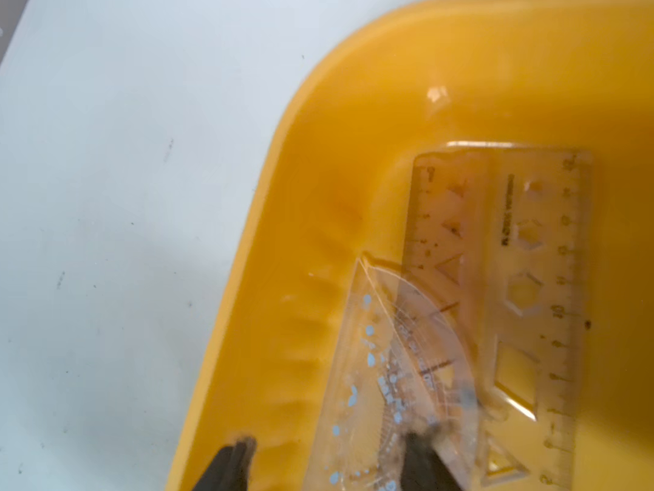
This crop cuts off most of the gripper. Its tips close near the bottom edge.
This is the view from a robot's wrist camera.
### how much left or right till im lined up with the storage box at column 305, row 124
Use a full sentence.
The lateral shift required before the jaws line up with the storage box at column 305, row 124 is 0.5 centimeters to the left.

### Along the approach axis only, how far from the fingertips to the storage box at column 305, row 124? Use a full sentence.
To be level with the storage box at column 305, row 124, the gripper must still advance 7.3 centimeters.

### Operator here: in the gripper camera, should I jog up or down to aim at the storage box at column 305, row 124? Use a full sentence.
To be aimed dead at the storage box at column 305, row 124, I should move in my camera view up.

